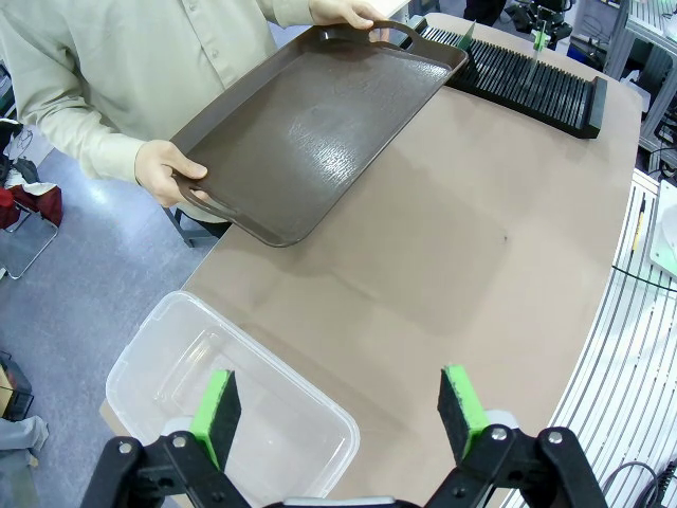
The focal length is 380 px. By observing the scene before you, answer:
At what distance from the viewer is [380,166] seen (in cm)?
65.3

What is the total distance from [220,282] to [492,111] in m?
0.60

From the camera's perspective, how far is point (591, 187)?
570mm

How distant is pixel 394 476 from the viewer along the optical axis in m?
0.45

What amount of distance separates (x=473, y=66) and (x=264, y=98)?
460 millimetres

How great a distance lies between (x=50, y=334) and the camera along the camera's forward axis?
5.220 ft

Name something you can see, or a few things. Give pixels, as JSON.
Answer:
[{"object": "empty clear box", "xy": [200, 376]}]

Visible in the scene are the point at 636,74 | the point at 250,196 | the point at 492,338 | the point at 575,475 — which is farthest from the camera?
the point at 636,74

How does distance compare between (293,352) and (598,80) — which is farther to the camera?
(598,80)

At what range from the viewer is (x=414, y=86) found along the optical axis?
49.8 cm

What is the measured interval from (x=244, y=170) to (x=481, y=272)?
14.53 inches

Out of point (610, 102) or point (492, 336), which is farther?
point (610, 102)

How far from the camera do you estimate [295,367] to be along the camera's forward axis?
529 millimetres

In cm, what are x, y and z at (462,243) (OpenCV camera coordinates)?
(19.2, -2.4, 56.9)

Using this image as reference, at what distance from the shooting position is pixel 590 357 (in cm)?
57.8

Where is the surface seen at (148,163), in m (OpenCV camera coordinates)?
(-0.245, -0.124, 0.441)

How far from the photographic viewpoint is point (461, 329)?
51.5cm

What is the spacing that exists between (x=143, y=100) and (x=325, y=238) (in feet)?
1.24
